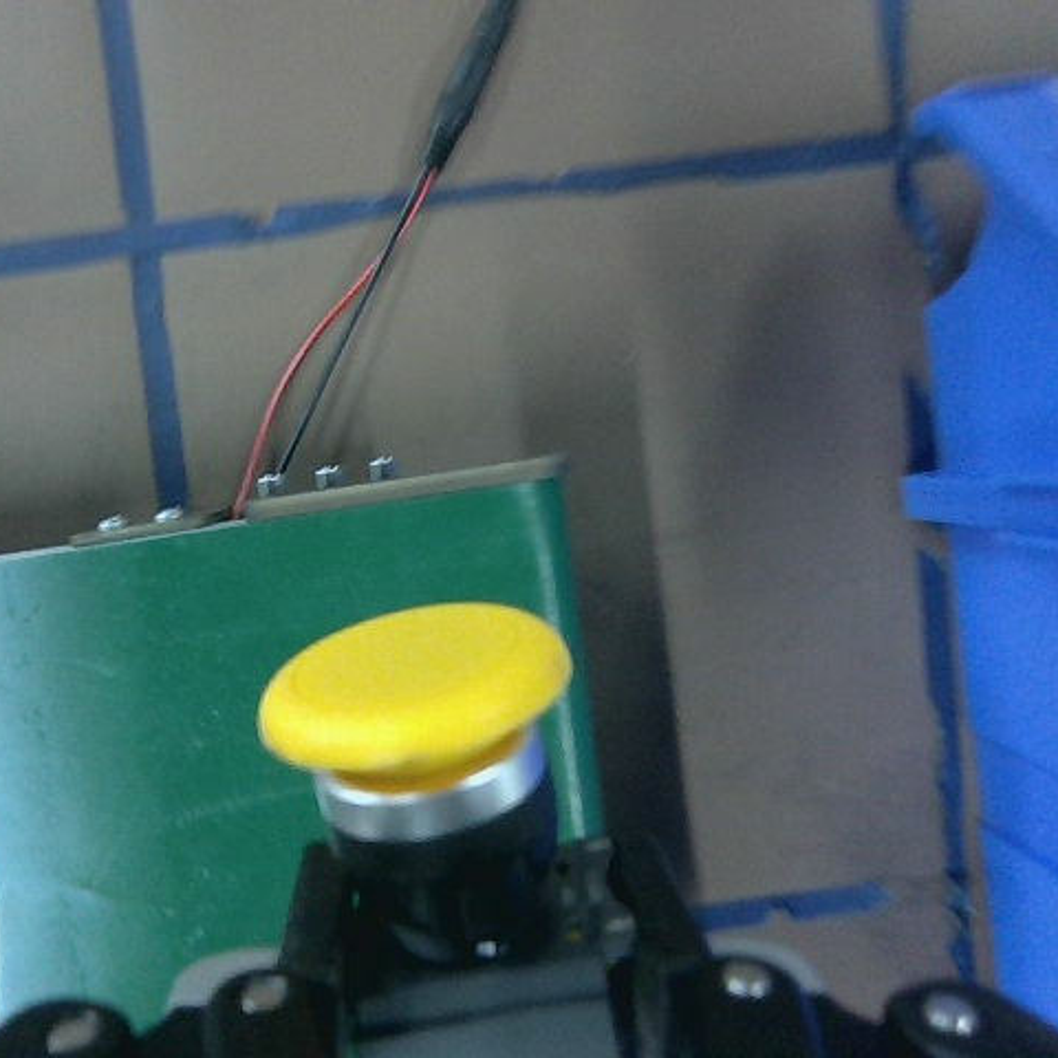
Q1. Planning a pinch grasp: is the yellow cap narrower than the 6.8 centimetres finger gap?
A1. yes

